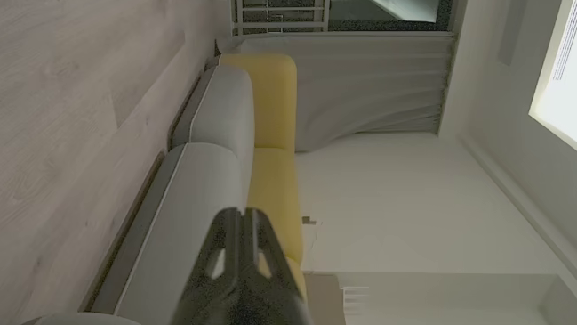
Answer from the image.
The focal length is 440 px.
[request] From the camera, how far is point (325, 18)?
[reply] Roughly 13 feet from the viewpoint.
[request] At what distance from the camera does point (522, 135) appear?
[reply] I'd say 12 feet.
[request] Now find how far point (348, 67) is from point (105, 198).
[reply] Close to 10 feet.
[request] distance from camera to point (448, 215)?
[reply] 10 feet.
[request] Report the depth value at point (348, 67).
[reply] I'd say 13 feet.
